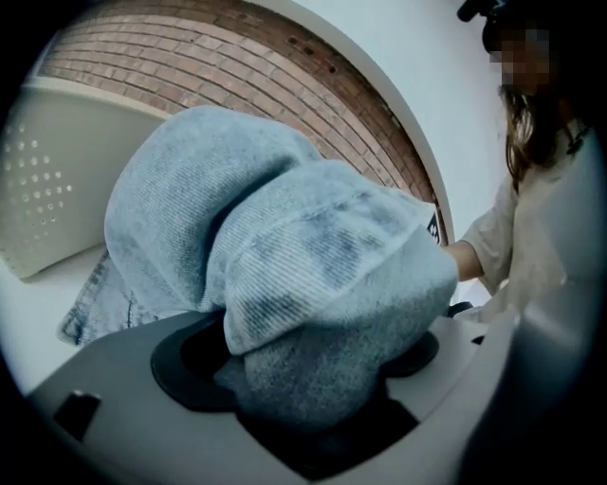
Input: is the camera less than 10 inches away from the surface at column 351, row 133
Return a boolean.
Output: false
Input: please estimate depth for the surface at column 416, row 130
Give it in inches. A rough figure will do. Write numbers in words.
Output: sixteen inches
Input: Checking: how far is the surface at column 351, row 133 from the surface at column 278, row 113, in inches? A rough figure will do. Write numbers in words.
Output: twelve inches
